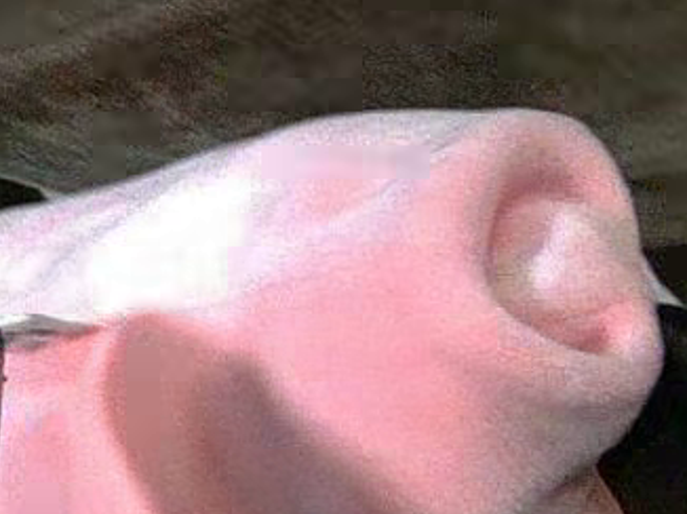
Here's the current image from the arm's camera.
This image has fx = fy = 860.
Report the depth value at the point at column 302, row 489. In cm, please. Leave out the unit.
9.4

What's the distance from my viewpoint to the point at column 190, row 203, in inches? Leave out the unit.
4.9

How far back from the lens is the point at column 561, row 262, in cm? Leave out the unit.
8.8

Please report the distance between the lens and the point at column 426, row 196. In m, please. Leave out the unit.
0.090

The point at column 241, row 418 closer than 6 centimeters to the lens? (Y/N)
N

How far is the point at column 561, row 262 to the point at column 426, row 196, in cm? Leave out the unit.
1.5

